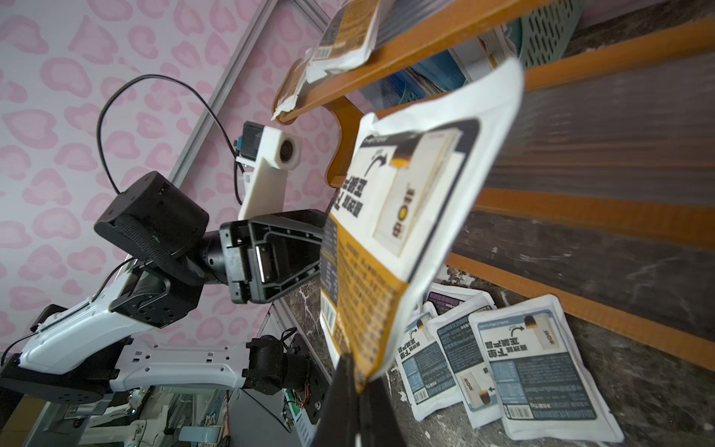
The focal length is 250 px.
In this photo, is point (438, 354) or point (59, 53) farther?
point (59, 53)

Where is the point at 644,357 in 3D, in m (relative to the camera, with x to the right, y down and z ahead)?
(0.268, 0.116, 0.231)

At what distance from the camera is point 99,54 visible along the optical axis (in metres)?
0.528

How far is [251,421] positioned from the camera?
0.656 meters

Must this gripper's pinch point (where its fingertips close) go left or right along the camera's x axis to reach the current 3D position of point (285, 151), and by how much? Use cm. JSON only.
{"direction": "left", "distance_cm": 6.2}

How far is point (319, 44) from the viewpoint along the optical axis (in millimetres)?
249

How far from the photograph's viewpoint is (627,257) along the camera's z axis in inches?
10.38

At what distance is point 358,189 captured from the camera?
107 mm

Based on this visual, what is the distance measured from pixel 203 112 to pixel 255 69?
0.183 m

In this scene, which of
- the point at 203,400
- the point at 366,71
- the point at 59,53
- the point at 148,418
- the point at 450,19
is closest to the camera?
the point at 450,19

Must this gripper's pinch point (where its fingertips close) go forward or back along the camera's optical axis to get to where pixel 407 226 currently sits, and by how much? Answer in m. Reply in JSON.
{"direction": "back", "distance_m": 0.023}

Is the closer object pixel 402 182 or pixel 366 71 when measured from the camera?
pixel 402 182

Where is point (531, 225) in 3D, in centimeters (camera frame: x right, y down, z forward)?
(24.3, 0.2, 34.4)

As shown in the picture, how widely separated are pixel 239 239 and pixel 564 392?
34.0 cm

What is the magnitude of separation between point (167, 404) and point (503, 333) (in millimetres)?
1522

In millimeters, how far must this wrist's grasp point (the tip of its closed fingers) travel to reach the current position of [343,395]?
24

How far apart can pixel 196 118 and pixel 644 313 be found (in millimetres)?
853

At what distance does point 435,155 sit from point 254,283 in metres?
0.176

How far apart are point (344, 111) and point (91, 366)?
0.537 m

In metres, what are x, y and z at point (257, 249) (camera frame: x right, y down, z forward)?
(-0.077, 0.019, 0.196)

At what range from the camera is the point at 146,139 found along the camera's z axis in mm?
593

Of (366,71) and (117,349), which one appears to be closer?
(366,71)

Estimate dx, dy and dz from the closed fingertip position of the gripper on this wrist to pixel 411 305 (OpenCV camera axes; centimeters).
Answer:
(1.5, -3.0, -2.8)

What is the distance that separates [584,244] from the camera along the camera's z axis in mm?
294

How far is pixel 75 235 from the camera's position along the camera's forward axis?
0.566m

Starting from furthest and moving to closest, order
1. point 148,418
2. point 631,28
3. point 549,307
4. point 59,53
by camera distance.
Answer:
point 148,418, point 59,53, point 631,28, point 549,307

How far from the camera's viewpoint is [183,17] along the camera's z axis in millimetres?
580
